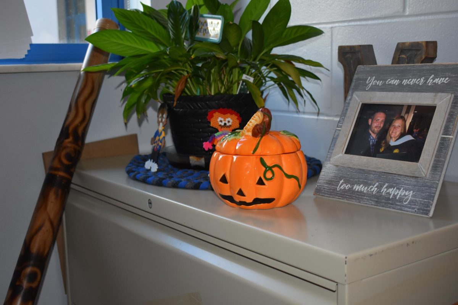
- If you measured the blue braided trivet near (186, 175) with a tape, what would you get along its longest side?
- approx. 0.37 metres
- How long is the pumpkin lid near (258, 138) physically?
- approx. 0.13 metres
- the plant label tag near (210, 28), width
- approx. 0.05 metres
- Along its longest axis, how long is the small figurine near (158, 138)?
- approx. 0.14 metres
- need width of the orange pumpkin jar near (258, 166)
- approx. 0.15 metres
- The pumpkin lid near (258, 138) and the small figurine near (158, 138): distance?
- approx. 0.34 metres
